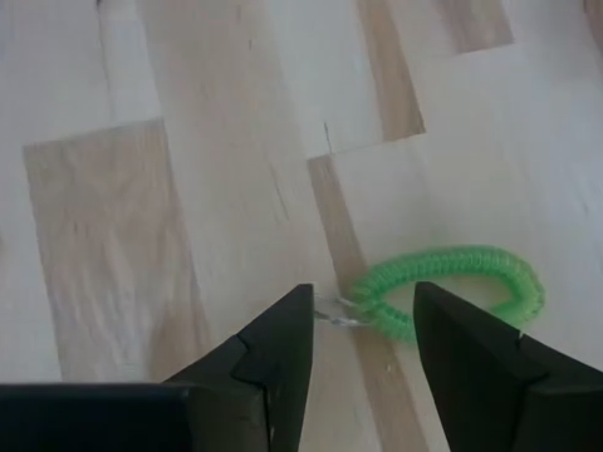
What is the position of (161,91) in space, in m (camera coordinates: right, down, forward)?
(-0.049, -0.047, 0.146)

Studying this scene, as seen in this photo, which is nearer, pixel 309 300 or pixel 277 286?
pixel 309 300

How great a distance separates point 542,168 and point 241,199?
0.108 meters

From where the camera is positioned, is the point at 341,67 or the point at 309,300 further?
the point at 341,67

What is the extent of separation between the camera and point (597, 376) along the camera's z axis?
5.7 cm

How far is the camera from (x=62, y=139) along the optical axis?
144 millimetres

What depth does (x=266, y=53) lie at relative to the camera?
14.8cm

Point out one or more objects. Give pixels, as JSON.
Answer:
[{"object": "green coil ring", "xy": [455, 288]}]

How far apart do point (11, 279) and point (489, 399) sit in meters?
0.144

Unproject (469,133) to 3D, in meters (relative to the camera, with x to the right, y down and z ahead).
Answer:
(0.061, -0.033, 0.143)

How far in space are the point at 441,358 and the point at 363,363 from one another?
50 millimetres

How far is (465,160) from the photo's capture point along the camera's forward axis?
0.463 ft

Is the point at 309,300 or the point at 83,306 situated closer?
the point at 309,300

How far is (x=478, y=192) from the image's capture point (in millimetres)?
139

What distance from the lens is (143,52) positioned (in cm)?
14.8

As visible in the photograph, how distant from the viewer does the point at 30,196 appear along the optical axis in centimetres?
14.1

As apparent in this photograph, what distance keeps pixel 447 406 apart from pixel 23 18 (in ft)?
0.600

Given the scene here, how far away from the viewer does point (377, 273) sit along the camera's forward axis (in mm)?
134
